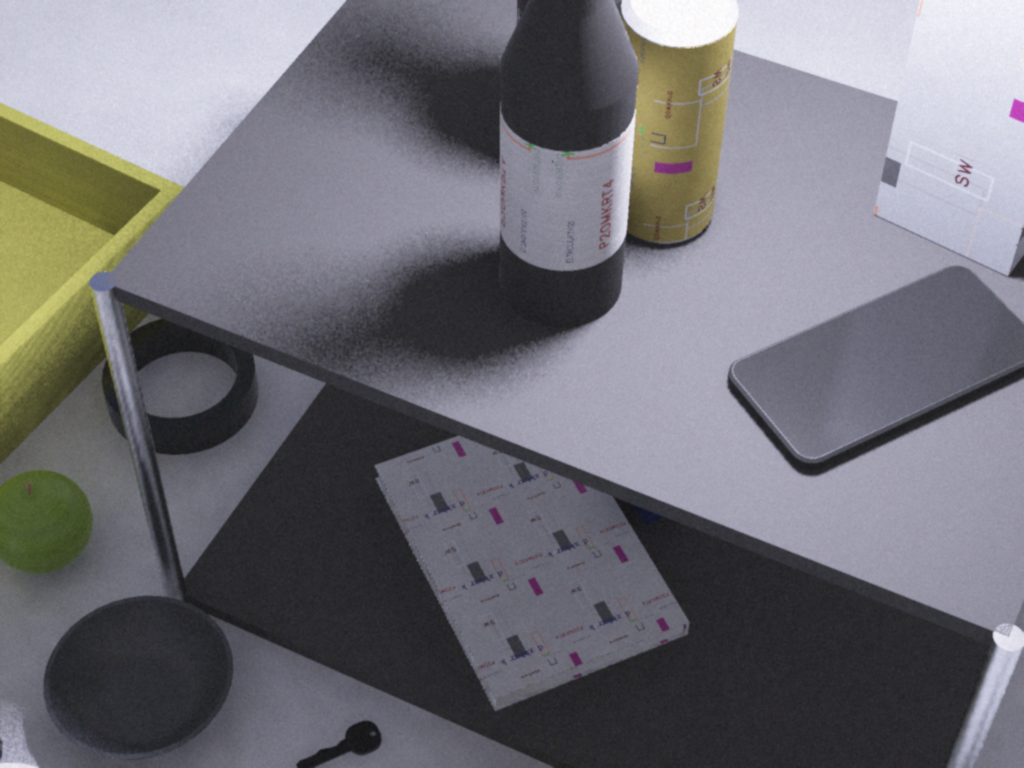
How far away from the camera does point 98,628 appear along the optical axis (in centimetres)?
110.2

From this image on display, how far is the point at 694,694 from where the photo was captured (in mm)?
1089

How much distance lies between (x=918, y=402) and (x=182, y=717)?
0.472 metres

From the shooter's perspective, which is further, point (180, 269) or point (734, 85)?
point (734, 85)

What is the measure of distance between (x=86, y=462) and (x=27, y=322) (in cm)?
9.7

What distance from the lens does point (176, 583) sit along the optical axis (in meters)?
1.116

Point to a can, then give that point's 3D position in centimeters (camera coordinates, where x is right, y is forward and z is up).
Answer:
(678,112), at (7.7, 87.0, 12.5)

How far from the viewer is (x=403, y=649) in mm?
1107

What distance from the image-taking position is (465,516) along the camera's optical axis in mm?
1151

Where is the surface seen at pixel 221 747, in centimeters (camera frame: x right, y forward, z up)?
(-16.6, 107.7, -20.7)

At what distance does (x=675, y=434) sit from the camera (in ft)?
2.836

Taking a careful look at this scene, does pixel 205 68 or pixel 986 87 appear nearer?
pixel 986 87

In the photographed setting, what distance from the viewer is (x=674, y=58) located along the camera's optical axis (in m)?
0.845

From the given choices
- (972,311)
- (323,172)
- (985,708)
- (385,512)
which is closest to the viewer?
(985,708)

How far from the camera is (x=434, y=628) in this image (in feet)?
3.662

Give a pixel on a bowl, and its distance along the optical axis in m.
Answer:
(138,677), 1.101 m

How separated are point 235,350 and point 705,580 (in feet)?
1.127

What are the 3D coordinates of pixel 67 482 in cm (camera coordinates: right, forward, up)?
(-26.7, 113.4, -5.9)

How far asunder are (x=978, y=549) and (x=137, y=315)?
0.654 metres
